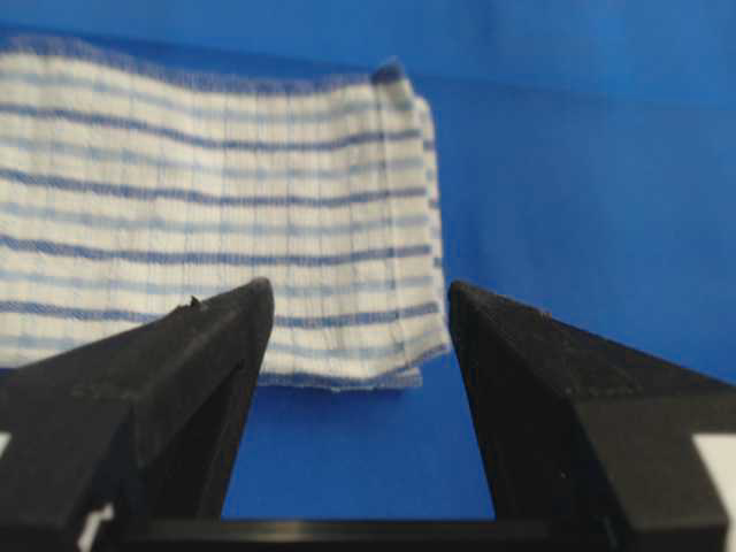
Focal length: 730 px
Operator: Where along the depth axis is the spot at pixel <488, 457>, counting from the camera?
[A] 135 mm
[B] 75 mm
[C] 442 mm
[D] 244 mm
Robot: [A]
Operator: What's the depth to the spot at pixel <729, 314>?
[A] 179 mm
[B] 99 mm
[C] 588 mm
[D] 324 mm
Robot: [D]
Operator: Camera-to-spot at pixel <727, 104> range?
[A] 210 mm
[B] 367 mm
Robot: [B]
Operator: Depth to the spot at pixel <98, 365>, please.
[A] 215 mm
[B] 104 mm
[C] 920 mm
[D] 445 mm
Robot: [B]
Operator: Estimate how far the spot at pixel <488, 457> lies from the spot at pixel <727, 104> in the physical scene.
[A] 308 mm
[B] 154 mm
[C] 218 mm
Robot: [A]
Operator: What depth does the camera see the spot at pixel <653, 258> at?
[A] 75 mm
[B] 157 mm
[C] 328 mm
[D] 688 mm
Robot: [C]
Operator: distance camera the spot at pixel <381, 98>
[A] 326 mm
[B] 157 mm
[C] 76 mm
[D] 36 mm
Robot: [A]
